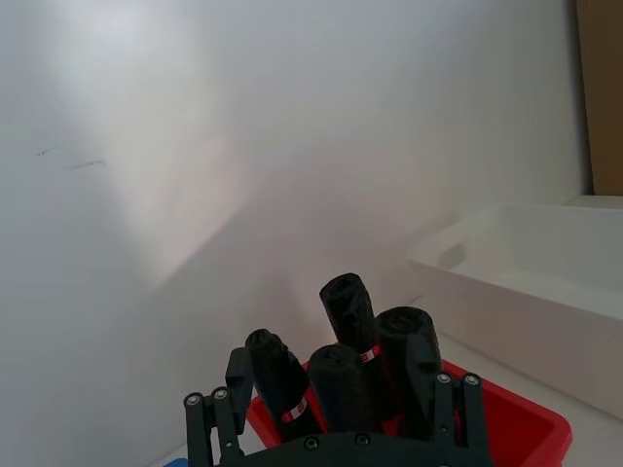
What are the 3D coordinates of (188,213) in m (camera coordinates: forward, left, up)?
(0.446, 0.145, 0.017)

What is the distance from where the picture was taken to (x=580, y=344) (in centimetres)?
32.8

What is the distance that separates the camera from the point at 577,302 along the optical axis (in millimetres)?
485

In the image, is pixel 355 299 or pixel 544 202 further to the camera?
pixel 544 202

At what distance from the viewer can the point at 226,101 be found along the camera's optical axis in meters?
0.452

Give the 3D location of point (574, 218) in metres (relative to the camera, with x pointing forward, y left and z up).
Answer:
(0.483, -0.333, 0.013)

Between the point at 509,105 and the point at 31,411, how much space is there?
0.805 m

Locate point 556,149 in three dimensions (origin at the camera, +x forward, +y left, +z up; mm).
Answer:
(746, -477, 155)

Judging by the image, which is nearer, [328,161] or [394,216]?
[328,161]

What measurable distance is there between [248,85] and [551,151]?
24.01 inches

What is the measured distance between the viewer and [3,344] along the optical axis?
375 mm

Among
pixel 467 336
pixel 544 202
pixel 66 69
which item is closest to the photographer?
pixel 66 69

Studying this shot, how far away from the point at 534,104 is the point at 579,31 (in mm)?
142

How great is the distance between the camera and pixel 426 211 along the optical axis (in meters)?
0.614

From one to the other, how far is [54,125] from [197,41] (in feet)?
0.575

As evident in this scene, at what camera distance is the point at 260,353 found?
315 millimetres

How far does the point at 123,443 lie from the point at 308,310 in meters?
0.268

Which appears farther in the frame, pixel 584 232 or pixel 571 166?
pixel 571 166

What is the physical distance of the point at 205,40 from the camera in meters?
0.434

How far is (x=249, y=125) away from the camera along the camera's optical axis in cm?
46.8

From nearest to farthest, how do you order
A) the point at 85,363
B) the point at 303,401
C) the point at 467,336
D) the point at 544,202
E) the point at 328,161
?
the point at 303,401
the point at 85,363
the point at 467,336
the point at 328,161
the point at 544,202

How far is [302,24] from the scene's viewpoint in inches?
19.06

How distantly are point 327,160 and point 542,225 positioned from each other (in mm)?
310
